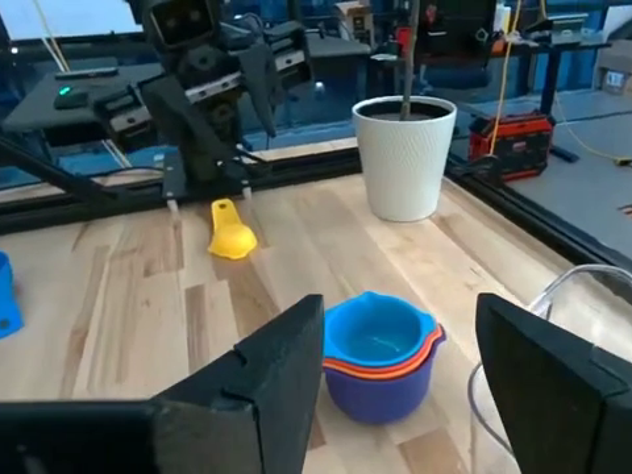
> How far off is pixel column 352, row 285 from pixel column 577, row 432, in centimeters?
39.4
> please estimate depth for pixel column 528, row 436
Measure in centimeters.
7.6
> Can you tell how far pixel column 568, row 203 is from the camera, in centimeters?
233.7
> So how far away from us is pixel column 577, row 432 in this picture, in centimeters?
6.0
> How far does the camera sit from pixel column 574, row 364, in centimeters?
6.4
> At what distance from the camera does pixel column 23, row 37 appear, in centimeters?
267.2
> Nearer to camera: pixel column 460, row 45, or pixel column 352, row 285?
pixel column 352, row 285
